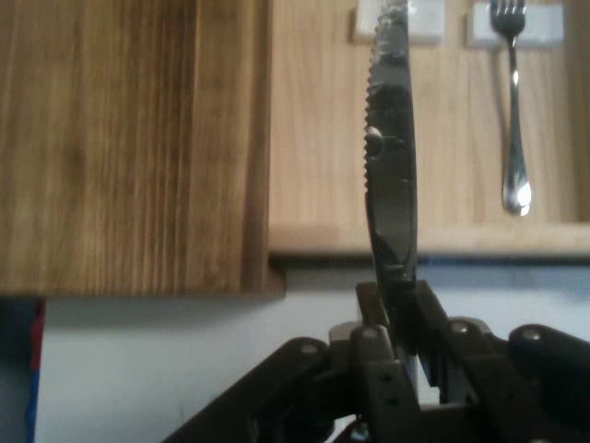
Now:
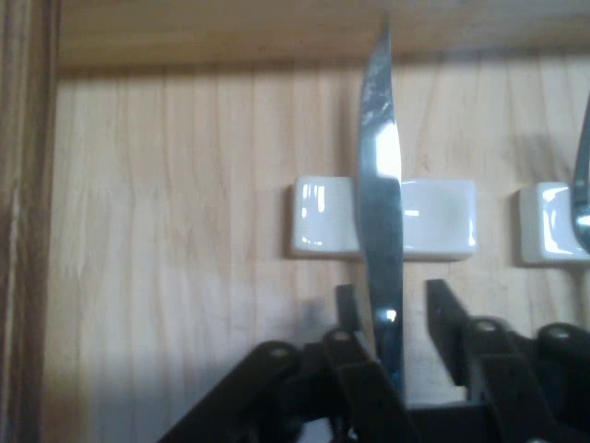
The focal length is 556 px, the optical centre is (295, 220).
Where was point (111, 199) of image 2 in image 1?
hidden
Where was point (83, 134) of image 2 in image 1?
out of view
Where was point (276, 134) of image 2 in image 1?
out of view
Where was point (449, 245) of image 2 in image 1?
[431, 33]
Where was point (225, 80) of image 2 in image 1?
out of view
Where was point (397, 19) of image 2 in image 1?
out of view
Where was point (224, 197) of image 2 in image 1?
[320, 16]
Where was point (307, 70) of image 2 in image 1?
out of view
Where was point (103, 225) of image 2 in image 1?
hidden
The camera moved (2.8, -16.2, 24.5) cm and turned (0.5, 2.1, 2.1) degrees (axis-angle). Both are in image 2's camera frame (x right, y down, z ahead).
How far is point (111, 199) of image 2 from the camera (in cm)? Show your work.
Same point in image 1: hidden, so can't triangulate
Depth by eye ≈ 24.1 cm
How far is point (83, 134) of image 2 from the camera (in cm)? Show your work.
Same point in image 1: out of view, so can't triangulate
Depth by eye ≈ 24.7 cm
